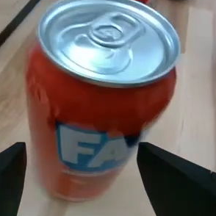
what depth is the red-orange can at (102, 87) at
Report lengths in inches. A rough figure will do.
3in

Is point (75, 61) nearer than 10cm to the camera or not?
Yes

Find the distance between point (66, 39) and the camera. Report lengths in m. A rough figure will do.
0.09m

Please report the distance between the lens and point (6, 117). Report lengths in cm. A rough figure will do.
18cm

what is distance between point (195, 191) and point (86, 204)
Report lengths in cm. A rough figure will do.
11cm

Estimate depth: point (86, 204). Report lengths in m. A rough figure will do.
0.16m

